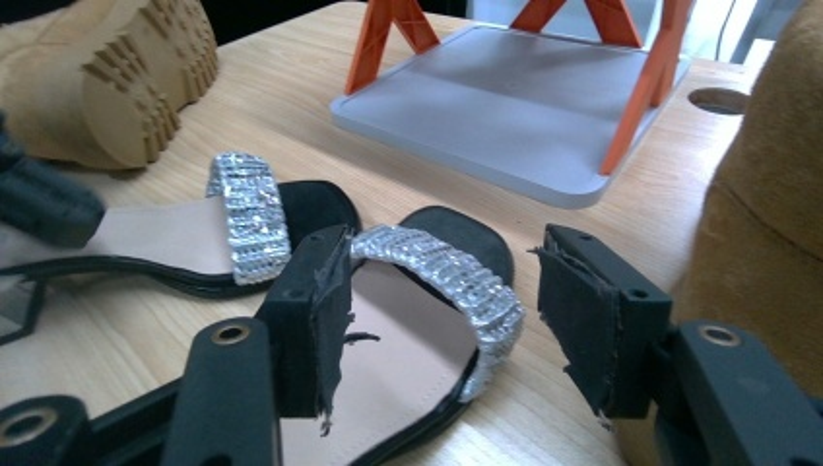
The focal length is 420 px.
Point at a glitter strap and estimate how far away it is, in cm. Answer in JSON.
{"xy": [441, 270], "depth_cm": 17.2}
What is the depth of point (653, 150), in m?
0.31
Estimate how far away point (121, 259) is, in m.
0.23
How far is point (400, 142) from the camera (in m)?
0.33
